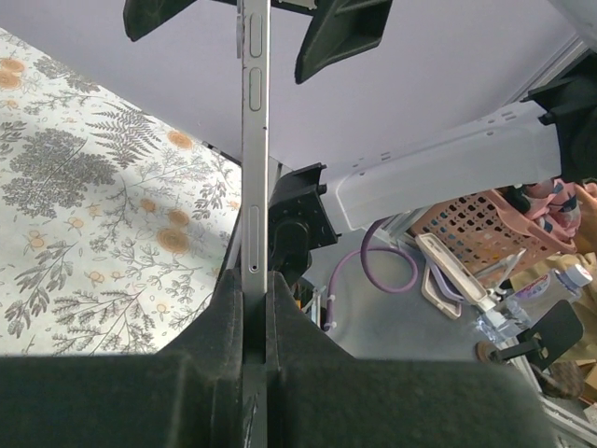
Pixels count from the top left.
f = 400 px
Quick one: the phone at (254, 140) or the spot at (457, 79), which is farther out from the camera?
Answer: the spot at (457, 79)
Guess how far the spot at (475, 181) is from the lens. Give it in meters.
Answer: 0.358 m
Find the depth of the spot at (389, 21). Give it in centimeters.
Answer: 60.7 cm
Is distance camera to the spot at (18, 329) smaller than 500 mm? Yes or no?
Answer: yes
